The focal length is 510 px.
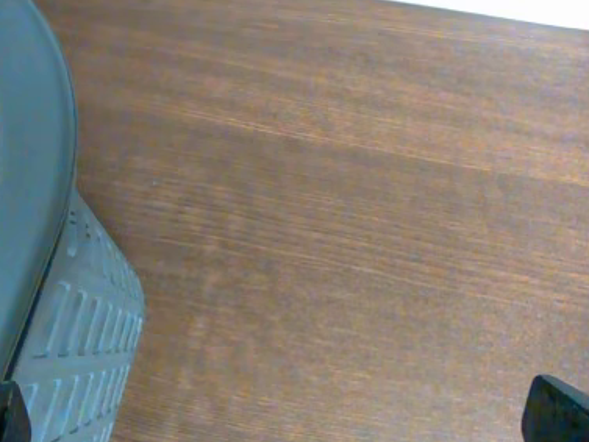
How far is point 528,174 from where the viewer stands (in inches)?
16.67

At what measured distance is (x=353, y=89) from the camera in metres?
0.442

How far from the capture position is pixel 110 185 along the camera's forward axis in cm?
41.5

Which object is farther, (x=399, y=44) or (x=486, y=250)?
(x=399, y=44)

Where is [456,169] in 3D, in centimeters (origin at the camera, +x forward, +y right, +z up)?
(42.4, 13.4, 4.3)

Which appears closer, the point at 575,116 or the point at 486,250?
the point at 486,250

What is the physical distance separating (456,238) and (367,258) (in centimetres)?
7.4

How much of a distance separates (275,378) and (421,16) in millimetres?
340

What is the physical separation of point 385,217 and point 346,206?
0.107 ft

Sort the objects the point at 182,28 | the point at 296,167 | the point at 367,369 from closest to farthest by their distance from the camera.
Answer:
the point at 367,369
the point at 296,167
the point at 182,28

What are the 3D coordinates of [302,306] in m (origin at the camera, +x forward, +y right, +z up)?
(0.391, 0.006, -0.066)

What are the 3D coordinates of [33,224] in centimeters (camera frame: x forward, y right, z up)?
(12.3, -6.5, -0.1)

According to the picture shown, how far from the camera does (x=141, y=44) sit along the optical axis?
1.481ft

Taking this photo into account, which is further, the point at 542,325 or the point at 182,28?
the point at 182,28

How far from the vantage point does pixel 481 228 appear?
0.410m

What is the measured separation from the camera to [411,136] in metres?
0.431

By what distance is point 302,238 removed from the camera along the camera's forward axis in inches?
15.98

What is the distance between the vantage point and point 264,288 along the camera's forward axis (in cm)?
39.4

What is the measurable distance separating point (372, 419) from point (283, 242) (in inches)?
5.82

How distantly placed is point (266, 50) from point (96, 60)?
0.152 meters

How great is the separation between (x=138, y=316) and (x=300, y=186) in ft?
0.532

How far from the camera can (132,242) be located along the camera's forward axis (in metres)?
0.402

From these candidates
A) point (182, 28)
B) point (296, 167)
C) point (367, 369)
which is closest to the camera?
point (367, 369)
